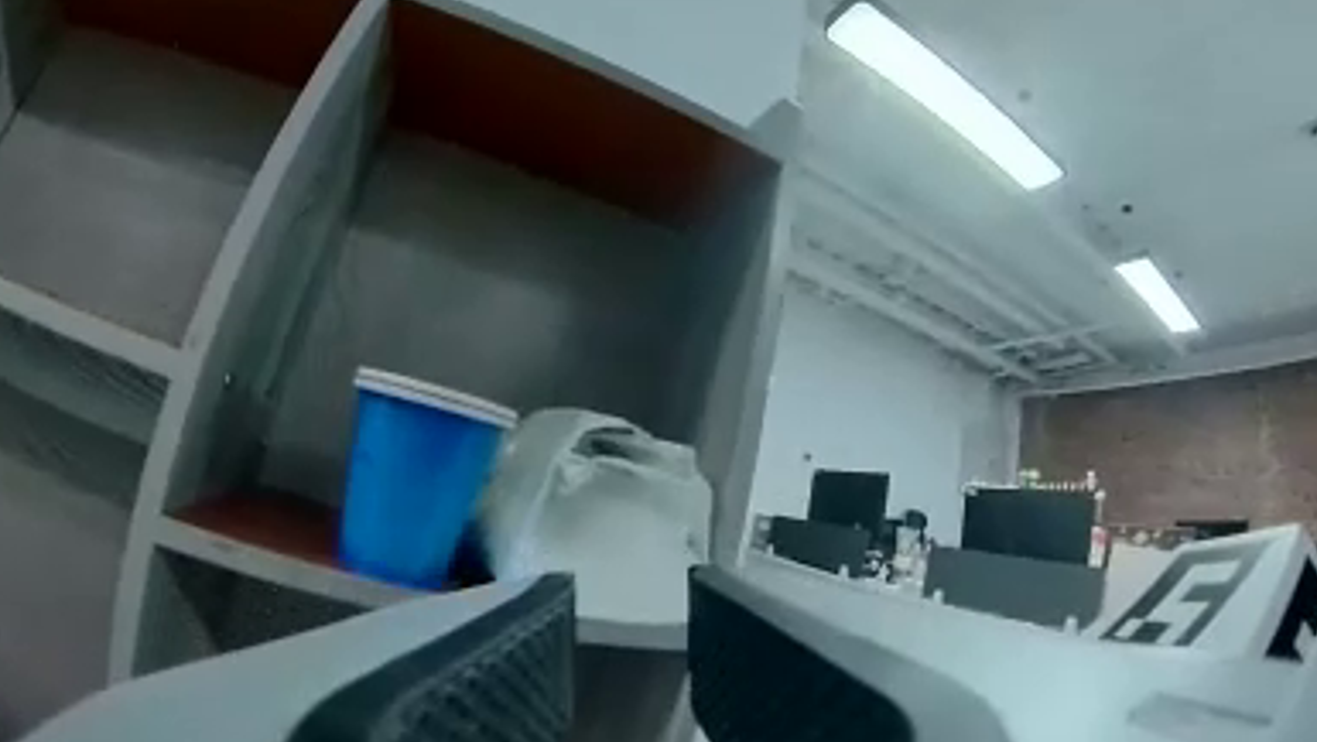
Would you say the blue cup @ (x=425, y=446) is wider than 5 inches?
=> No
